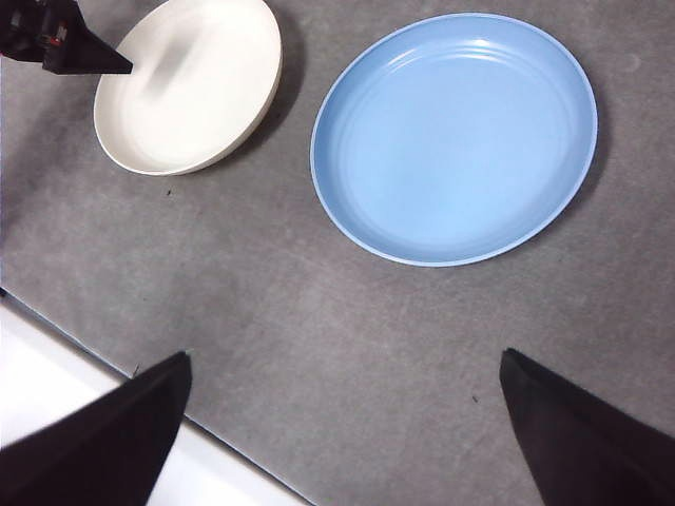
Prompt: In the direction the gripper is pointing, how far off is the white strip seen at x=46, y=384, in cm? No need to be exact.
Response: About 24 centimetres along the axis.

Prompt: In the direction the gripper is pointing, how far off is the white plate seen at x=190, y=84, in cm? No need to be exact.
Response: About 39 centimetres along the axis.

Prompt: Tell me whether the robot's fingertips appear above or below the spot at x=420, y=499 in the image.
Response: The robot's fingertips appear above the spot at x=420, y=499 in the image.

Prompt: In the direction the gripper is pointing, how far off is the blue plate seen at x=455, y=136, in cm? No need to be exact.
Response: About 26 centimetres along the axis.

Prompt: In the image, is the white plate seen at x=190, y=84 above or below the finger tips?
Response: The white plate seen at x=190, y=84 appears above the finger tips in the image.

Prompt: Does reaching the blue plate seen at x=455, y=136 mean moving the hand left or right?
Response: It's right for the blue plate seen at x=455, y=136.

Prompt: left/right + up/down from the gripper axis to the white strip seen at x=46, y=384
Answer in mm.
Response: Aligning the claw with the white strip seen at x=46, y=384 in the tool frame takes 257 millimetres to the left and 182 millimetres down.

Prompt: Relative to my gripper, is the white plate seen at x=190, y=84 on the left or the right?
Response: Hmm, left.

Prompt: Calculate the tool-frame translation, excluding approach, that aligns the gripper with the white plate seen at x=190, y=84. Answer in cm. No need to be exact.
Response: Move the gripper 15 centimetres to the left and 6 centimetres up.

